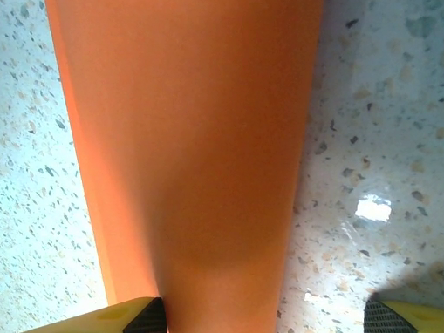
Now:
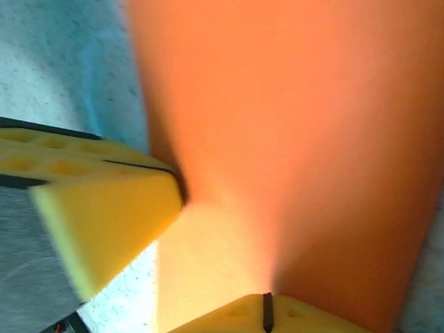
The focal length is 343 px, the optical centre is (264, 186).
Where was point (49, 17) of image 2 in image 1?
out of view
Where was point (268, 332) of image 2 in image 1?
on the gripper
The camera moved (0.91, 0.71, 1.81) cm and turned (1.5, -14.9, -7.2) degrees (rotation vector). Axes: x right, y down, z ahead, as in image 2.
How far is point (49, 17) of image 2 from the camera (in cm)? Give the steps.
Same point in image 1: out of view, so can't triangulate
Estimated depth ≈ 14.5 cm
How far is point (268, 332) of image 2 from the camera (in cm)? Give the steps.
Same point in image 1: it moves with the camera, so can't triangulate
Estimated depth ≈ 6.9 cm
